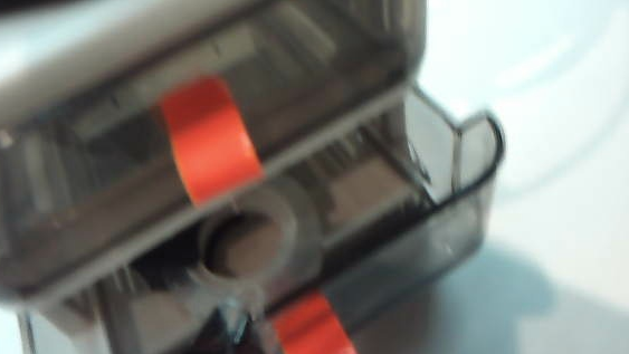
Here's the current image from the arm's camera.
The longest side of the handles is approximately 2.5 cm.
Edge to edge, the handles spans 1.6 cm.
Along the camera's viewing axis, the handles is 10.8 cm out.
